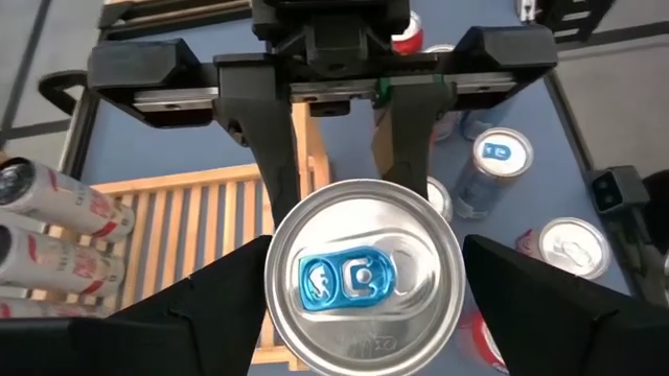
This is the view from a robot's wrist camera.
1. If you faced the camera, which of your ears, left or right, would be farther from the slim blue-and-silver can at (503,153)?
right
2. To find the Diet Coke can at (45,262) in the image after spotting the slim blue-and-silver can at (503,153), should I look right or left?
left
